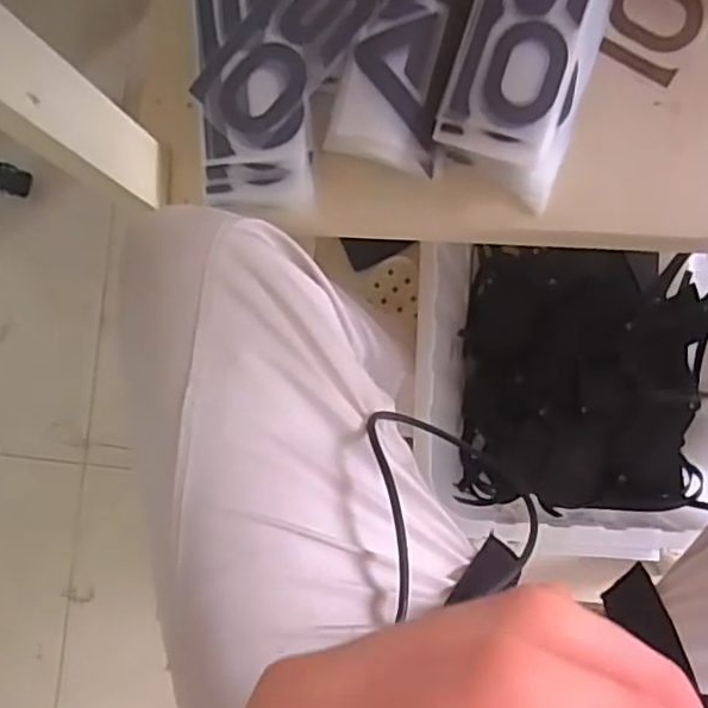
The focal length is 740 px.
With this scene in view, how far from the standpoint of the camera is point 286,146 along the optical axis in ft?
1.823

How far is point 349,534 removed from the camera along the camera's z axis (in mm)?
399

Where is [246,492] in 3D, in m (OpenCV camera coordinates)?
(-0.056, 0.074, 0.395)

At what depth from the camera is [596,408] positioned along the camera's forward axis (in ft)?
2.603

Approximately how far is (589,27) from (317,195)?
220 millimetres

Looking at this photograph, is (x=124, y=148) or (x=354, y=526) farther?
(x=124, y=148)

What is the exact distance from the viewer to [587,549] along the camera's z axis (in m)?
0.608

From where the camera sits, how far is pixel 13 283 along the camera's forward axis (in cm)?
110.0

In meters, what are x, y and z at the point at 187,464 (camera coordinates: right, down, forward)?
(-0.091, 0.062, 0.414)

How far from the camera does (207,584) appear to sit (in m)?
0.384

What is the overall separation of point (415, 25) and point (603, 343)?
1.294 feet

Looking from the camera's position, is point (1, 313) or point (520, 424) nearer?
point (520, 424)

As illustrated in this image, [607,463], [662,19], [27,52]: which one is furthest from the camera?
[607,463]

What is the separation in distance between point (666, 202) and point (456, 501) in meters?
0.357

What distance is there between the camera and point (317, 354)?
1.488ft

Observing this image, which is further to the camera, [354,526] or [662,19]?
[662,19]

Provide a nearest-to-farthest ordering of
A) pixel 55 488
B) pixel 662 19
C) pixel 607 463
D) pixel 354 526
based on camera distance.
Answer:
pixel 354 526 < pixel 662 19 < pixel 607 463 < pixel 55 488

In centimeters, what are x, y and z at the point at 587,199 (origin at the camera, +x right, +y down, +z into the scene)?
(16.9, -11.0, 53.4)

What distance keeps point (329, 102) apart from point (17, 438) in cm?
73.9

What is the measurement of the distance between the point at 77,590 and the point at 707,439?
836 millimetres

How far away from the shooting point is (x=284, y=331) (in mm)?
451

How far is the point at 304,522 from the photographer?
1.293 feet

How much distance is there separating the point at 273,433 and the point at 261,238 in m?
0.138
